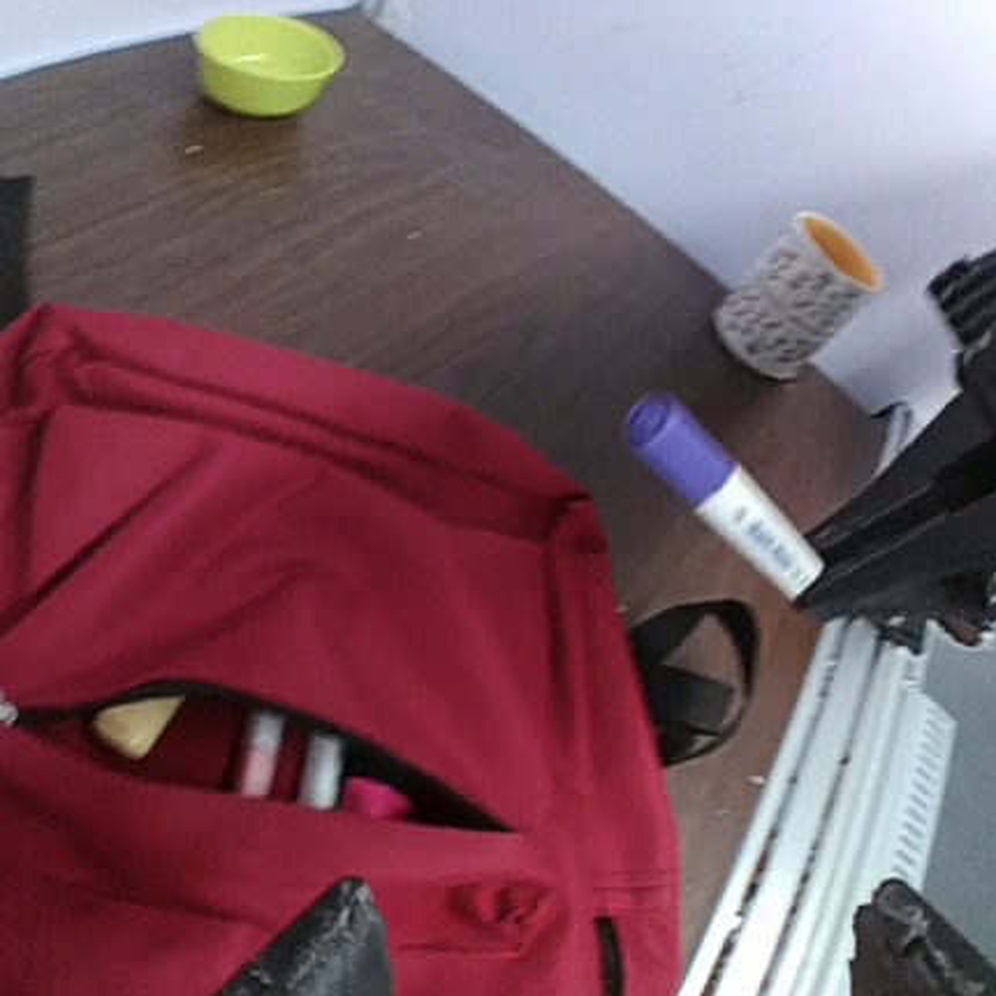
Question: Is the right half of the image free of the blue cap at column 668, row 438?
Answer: no

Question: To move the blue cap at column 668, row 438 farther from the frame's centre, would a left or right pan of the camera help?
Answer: left

